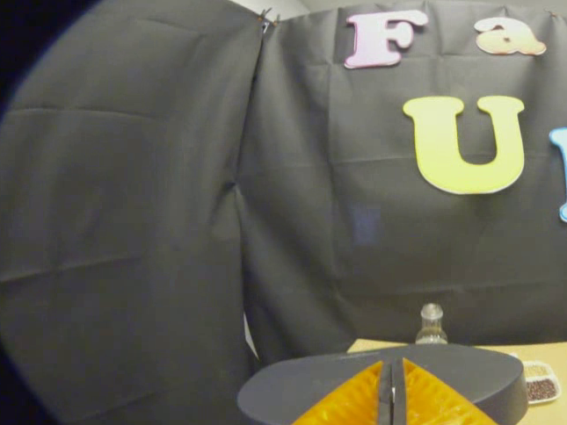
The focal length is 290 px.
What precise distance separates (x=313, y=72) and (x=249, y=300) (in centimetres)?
89.9

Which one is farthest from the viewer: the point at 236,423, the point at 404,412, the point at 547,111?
the point at 236,423

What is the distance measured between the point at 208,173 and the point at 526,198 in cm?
91.1

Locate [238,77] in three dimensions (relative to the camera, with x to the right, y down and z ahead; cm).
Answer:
(-22.5, -57.9, 98.1)

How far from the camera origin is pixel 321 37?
906mm

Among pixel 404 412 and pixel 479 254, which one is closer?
pixel 404 412

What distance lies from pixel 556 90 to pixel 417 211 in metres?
0.616

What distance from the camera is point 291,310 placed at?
841 millimetres

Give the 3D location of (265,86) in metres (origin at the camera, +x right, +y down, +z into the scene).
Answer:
(-0.109, -0.518, 0.955)

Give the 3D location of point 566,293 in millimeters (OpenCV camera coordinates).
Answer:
(709, 244, 417)

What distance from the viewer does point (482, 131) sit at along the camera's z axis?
0.574 metres

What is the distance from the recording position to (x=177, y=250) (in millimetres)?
749

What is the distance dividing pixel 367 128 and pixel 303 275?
517mm

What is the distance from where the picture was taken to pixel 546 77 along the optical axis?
18.24 inches

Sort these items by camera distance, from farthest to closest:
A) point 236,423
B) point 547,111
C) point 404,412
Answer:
point 236,423, point 547,111, point 404,412

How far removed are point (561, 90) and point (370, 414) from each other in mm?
954

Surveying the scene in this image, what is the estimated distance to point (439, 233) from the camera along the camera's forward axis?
2.009 ft

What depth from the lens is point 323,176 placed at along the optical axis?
0.786m

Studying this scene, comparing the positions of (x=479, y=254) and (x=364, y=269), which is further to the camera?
(x=364, y=269)

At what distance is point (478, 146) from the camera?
0.579 meters

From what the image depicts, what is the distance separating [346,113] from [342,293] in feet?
1.968

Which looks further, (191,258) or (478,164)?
(191,258)

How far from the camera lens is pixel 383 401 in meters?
0.091
